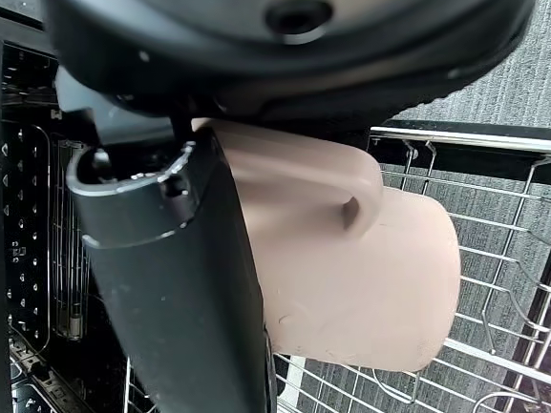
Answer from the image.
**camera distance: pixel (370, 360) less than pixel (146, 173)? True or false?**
False.

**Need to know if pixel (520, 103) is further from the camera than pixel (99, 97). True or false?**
True.

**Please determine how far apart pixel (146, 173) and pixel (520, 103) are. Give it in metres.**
The distance is about 0.669 meters.

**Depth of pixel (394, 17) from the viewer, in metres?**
I'd estimate 0.046 meters.

